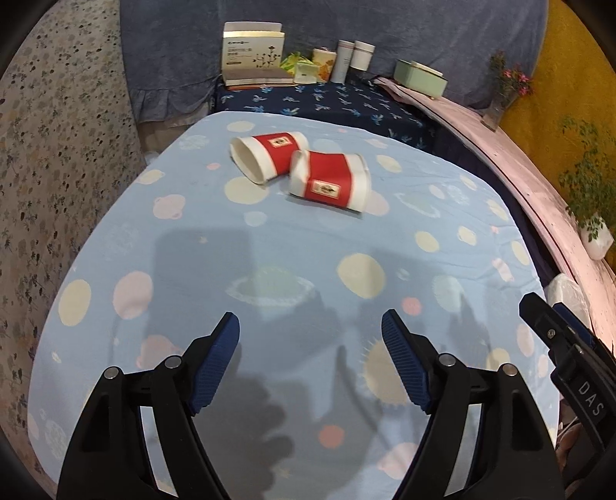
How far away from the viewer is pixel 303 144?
0.936 feet

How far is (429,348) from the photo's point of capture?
0.261 ft

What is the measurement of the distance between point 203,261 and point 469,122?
101.6cm

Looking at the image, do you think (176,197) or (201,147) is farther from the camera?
(201,147)

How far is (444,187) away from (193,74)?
0.79m

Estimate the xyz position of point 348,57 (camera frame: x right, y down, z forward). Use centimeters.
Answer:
(14.9, -72.9, 67.0)

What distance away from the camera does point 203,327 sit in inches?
6.47

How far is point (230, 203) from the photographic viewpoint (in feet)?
0.80

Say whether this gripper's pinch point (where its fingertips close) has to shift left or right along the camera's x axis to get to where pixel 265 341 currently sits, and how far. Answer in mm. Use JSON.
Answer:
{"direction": "left", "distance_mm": 32}

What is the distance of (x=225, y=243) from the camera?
8.35 inches

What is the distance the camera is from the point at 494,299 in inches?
8.77

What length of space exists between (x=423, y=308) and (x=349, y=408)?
117 mm

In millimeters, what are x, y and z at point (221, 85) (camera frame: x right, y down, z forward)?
(-266, -498, 555)

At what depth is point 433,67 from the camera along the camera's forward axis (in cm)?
71.8

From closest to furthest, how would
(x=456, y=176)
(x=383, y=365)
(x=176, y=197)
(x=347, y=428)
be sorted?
(x=347, y=428) → (x=383, y=365) → (x=176, y=197) → (x=456, y=176)

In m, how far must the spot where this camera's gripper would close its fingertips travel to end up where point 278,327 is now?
0.06

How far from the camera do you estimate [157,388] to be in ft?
0.18

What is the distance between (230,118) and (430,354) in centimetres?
46.6

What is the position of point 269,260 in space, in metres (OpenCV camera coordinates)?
(-0.035, 0.009, 0.209)

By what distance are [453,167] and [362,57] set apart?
25.03 inches

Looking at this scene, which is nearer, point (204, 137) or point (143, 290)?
point (143, 290)

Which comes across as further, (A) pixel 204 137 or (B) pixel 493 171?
(B) pixel 493 171

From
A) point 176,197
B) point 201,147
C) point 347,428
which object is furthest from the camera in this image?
point 201,147

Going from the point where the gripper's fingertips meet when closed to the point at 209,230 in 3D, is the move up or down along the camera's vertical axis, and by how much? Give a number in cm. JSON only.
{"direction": "up", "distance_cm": 5.4}

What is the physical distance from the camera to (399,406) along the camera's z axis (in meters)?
0.15

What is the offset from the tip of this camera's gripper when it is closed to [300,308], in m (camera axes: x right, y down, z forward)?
(-0.007, 0.012, 0.057)

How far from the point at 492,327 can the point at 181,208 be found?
0.38 meters
